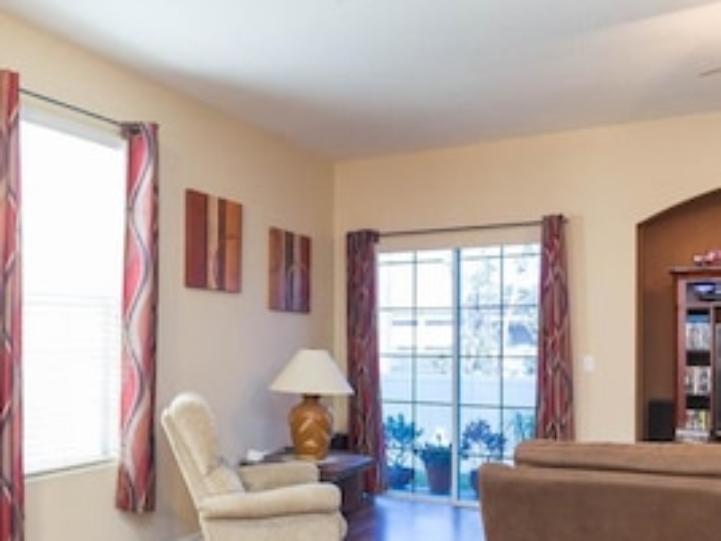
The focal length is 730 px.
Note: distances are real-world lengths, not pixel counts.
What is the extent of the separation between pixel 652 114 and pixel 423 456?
3.05 meters

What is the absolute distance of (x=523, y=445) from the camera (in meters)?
2.84

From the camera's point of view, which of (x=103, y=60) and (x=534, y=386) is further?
(x=534, y=386)

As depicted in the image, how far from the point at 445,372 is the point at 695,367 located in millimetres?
1766

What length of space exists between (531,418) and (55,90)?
4169mm

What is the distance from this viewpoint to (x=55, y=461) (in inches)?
138

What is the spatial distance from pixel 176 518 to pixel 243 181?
7.78 feet

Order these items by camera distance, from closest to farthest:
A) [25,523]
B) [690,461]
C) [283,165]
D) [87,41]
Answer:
[690,461] → [25,523] → [87,41] → [283,165]

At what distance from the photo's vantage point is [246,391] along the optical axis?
16.7 feet

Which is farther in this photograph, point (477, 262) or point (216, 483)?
point (477, 262)

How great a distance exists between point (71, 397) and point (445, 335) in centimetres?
337

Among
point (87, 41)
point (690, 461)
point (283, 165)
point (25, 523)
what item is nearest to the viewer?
point (690, 461)

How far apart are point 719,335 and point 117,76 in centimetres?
433

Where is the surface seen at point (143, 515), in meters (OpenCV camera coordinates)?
(-1.28, 1.43, 3.98)

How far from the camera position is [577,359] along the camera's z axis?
5.70m

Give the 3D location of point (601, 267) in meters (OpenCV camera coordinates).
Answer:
(1.69, 0.02, 5.71)

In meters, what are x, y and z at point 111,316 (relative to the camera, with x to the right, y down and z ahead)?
(-1.43, 0.26, 3.96)

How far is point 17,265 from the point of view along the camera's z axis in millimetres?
3087

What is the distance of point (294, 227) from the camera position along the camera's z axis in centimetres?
588

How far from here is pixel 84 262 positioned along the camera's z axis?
149 inches

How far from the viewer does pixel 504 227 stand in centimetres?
600

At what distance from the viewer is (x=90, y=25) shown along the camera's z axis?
3562 millimetres
